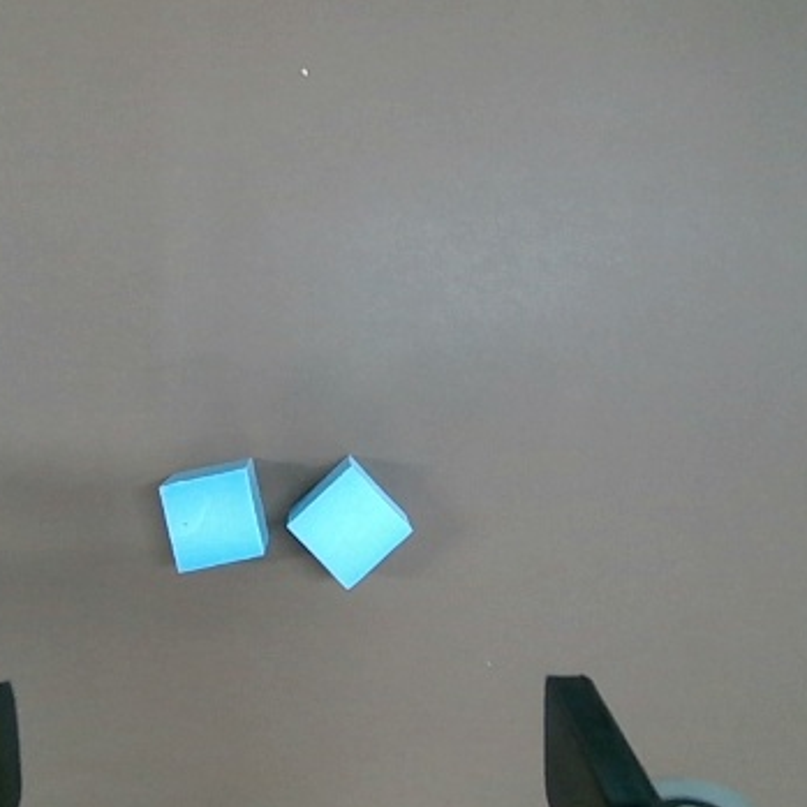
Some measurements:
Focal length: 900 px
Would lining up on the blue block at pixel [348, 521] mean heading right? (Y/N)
Y
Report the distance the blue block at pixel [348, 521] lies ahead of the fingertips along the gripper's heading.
43.1 cm ahead.
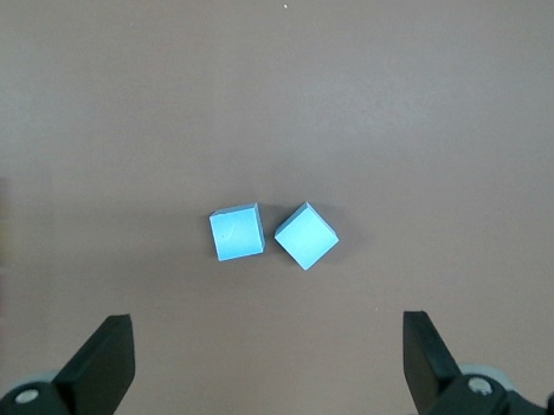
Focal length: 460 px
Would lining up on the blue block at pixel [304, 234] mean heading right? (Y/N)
Y
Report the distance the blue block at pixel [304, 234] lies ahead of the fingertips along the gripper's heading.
43.2 cm ahead.
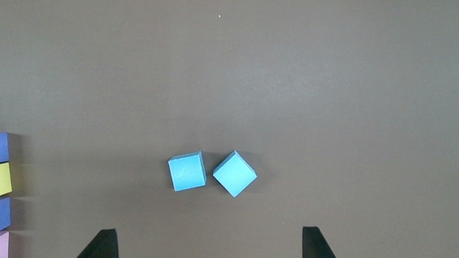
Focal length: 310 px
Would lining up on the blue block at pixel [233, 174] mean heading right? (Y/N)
Y
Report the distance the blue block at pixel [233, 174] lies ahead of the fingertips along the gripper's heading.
43.1 cm ahead.
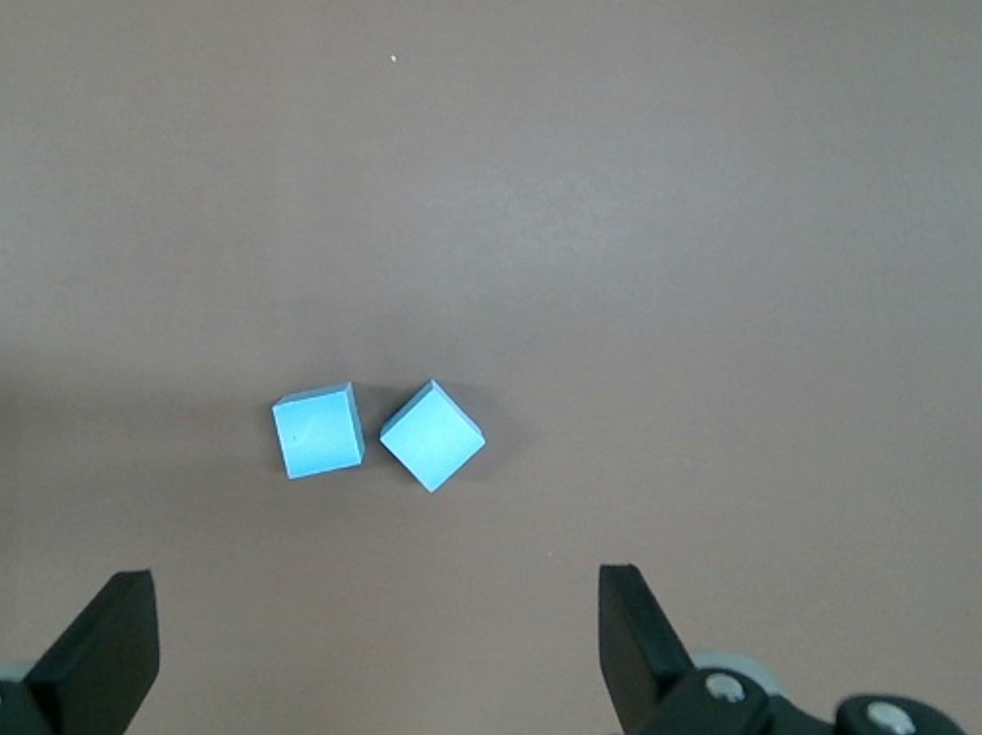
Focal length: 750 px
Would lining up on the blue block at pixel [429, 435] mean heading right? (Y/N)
Y
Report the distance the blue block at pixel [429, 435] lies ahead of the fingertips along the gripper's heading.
43.1 cm ahead.
